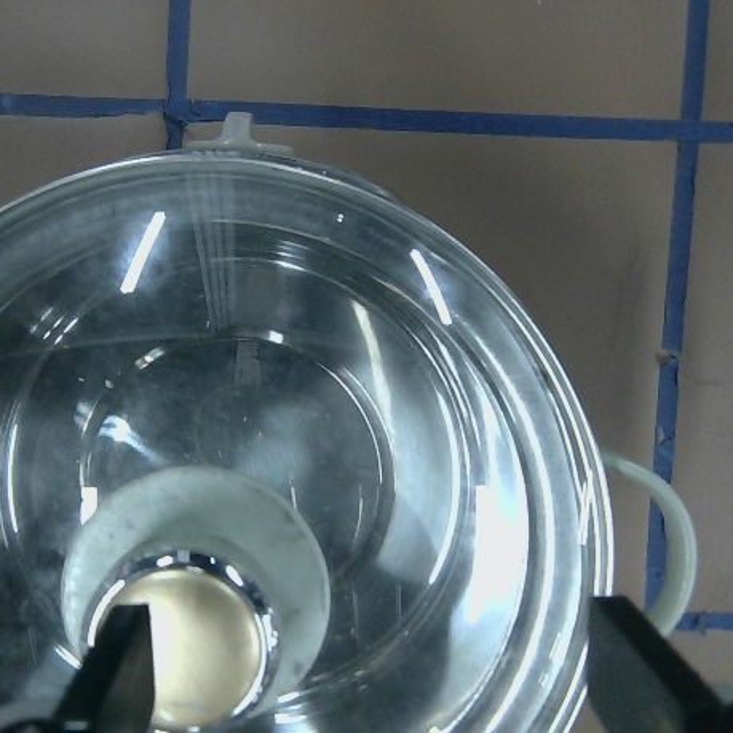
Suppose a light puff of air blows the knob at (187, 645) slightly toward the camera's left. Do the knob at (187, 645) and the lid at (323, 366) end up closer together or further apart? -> further apart
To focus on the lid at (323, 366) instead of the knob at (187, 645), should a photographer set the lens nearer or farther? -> farther
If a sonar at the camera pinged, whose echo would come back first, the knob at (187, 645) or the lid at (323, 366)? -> the knob
